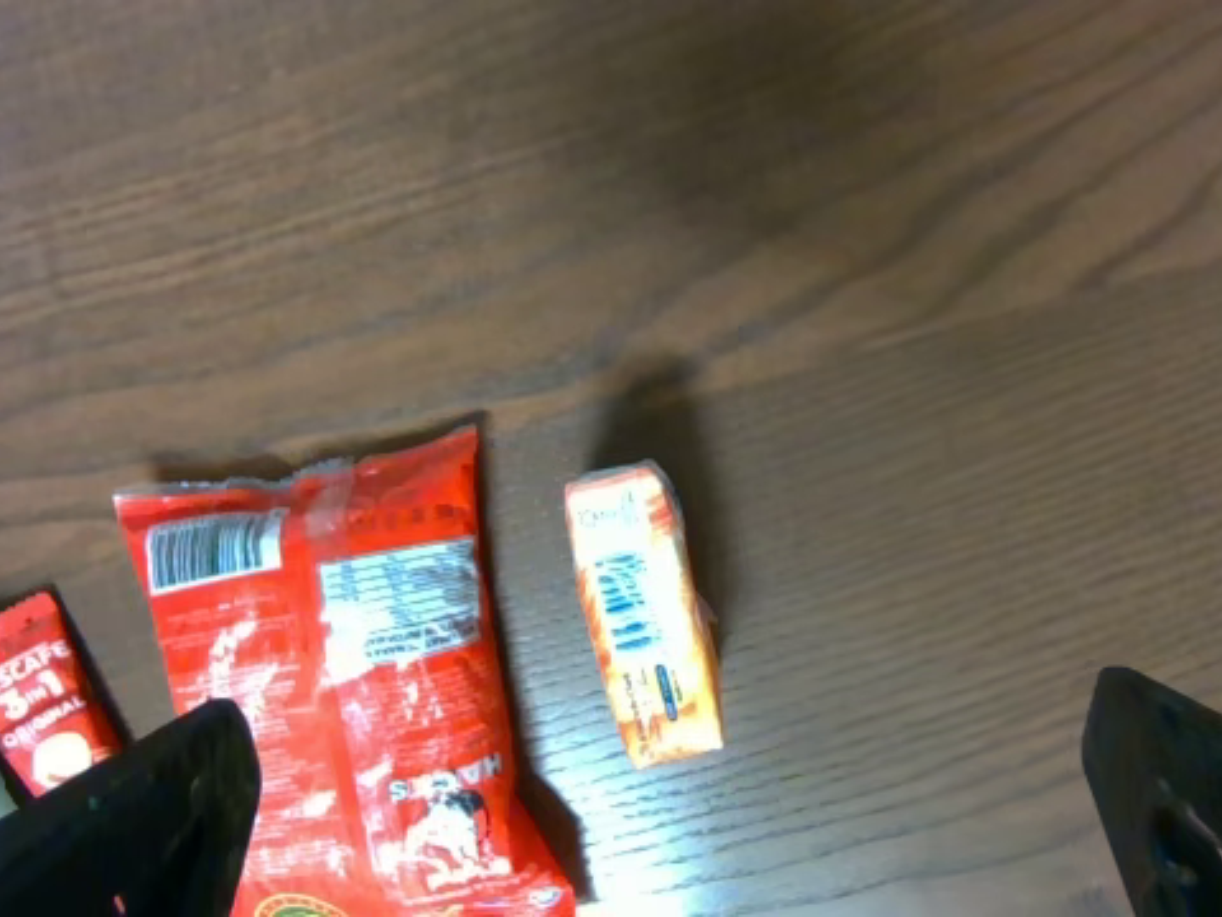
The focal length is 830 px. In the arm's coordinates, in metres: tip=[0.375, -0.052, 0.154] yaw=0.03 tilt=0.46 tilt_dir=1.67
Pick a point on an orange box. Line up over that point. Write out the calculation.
Orange box: pixel (637, 594)
Where the gripper would land: (667, 608)
Gap right in the picture ≈ -0.007 m
Gap up in the picture ≈ 0.003 m
Picture right, in the arm's axes = (cos(yaw), sin(yaw)) = (cos(0.03), sin(0.03)) = (1.000, 0.030)
Picture up, in the arm's axes = (-sin(yaw), cos(yaw)) = (-0.030, 1.000)
Move = gap right * picture right + gap up * picture up = -0.007 * (1.000, 0.030) + 0.003 * (-0.030, 1.000) = (-0.007, 0.003) m
Goal = tip + move = (0.375, -0.052) + (-0.007, 0.003) = (0.368, -0.049) m
Length of the move = sqrt((-0.007)^2 + 0.003^2) = 0.008 m
Lined up before moving (within 0.02 m)? 0.008 < 0.02, so yes
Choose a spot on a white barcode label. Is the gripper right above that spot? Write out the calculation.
White barcode label: pixel (207, 548)
Where the gripper would land: (667, 608)
Gap right in the picture ≈ -0.132 m
Gap up in the picture ≈ 0.012 m
Picture right, in the arm's axes = (cos(yaw), sin(yaw)) = (cos(0.03), sin(0.03)) = (1.000, 0.030)
Picture up, in the arm's axes = (-sin(yaw), cos(yaw)) = (-0.030, 1.000)
Move = gap right * picture right + gap up * picture up = -0.132 * (1.000, 0.030) + 0.012 * (-0.030, 1.000) = (-0.132, 0.008) m
Goal = tip + move = (0.375, -0.052) + (-0.132, 0.008) = (0.243, -0.044) m
Length of the move = sqrt((-0.132)^2 + 0.008^2) = 0.132 m
Lined up (within 0.02 m)? 0.132 >= 0.02, so no
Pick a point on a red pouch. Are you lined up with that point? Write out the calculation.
Red pouch: pixel (8, 663)
Where the gripper would land: (667, 608)
Gap right in the picture ≈ -0.208 m
Gap up in the picture ≈ -0.027 m
Picture right, in the arm's axes = (cos(yaw), sin(yaw)) = (cos(0.03), sin(0.03)) = (1.000, 0.030)
Picture up, in the arm's axes = (-sin(yaw), cos(yaw)) = (-0.030, 1.000)
Move = gap right * picture right + gap up * picture up = -0.208 * (1.000, 0.030) + (-0.027) * (-0.030, 1.000) = (-0.207, -0.033) m
Goal = tip + move = (0.375, -0.052) + (-0.207, -0.033) = (0.168, -0.085) m
Length of the move = sqrt((-0.207)^2 + (-0.033)^2) = 0.210 m
Lined up (within 0.02 m)? 0.210 >= 0.02, so no
